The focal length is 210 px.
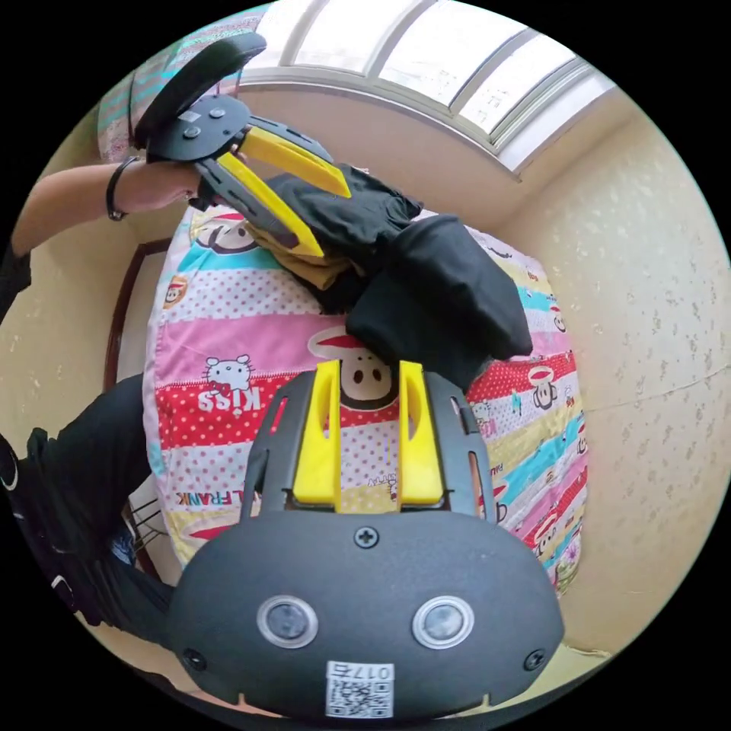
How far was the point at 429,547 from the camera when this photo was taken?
0.040 metres
